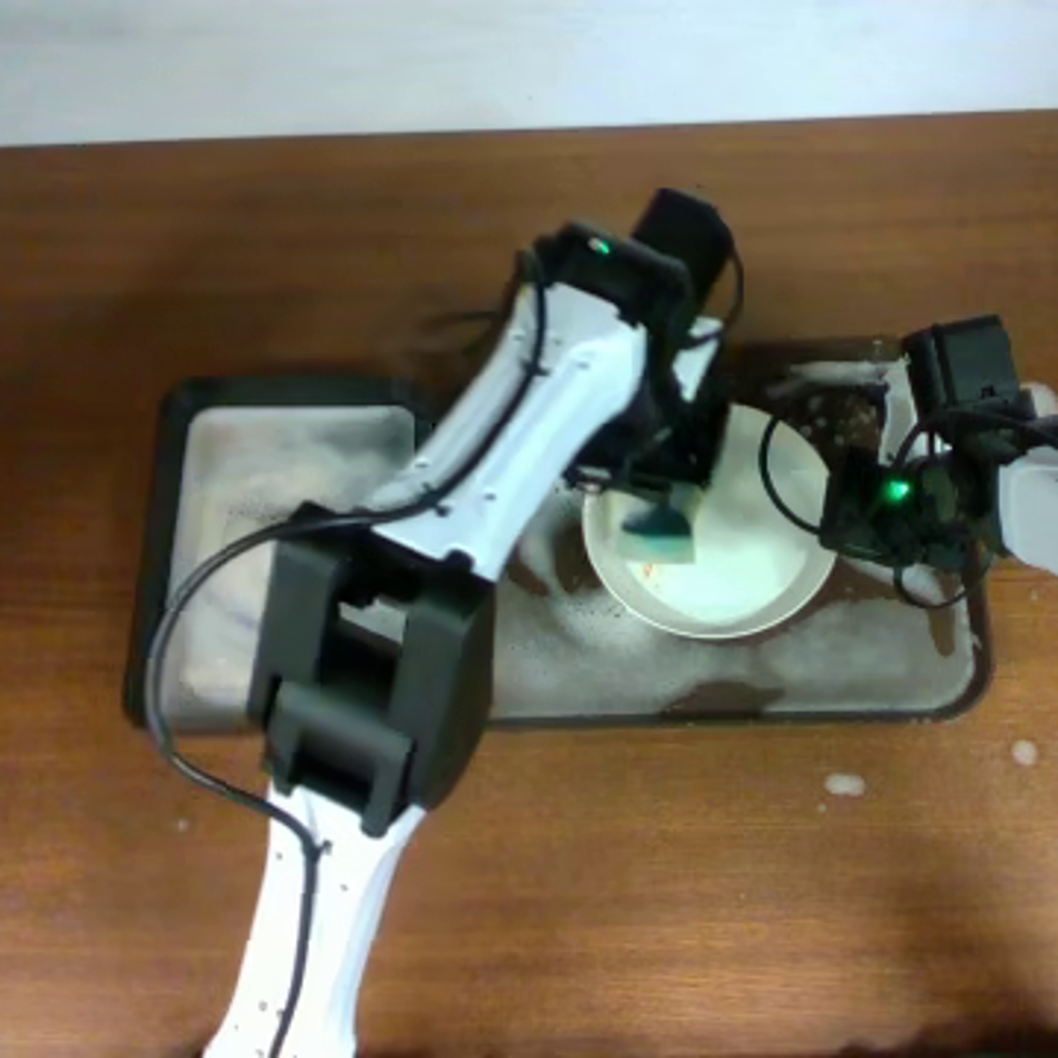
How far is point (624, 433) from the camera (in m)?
0.791
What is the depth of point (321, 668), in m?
0.578
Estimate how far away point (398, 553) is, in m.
0.557
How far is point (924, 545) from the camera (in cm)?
84.2
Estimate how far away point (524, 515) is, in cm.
61.6
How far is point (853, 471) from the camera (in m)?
0.863
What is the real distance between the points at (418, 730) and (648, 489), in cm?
32.4
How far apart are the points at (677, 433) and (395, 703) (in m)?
0.322
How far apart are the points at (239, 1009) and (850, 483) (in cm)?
46.9
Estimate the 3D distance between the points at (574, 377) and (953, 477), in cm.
21.9
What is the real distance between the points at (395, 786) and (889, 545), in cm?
40.5
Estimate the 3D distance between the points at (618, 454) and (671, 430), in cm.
3.5
